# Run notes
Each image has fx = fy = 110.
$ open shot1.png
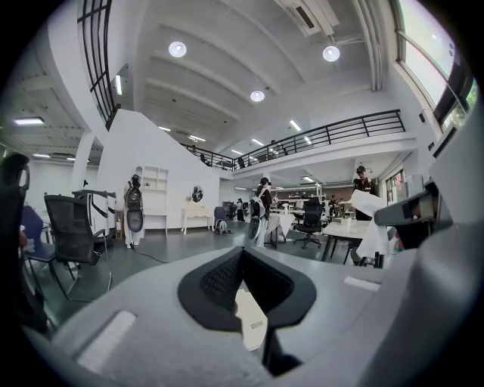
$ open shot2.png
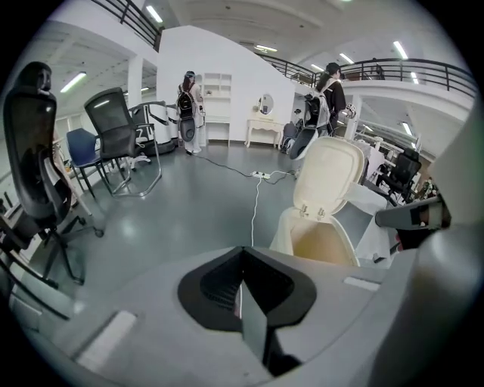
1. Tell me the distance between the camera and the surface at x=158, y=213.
2.6 feet
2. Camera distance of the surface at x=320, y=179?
0.9 feet
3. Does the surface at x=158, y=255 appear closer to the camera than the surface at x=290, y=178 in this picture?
yep
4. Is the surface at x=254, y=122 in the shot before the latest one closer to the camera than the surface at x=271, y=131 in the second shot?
nope
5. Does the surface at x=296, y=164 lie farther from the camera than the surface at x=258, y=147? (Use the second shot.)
nope
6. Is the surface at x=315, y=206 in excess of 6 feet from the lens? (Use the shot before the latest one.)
yep
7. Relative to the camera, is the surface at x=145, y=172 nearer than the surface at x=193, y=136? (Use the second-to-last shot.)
yep
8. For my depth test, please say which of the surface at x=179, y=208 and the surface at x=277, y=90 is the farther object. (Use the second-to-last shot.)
the surface at x=277, y=90
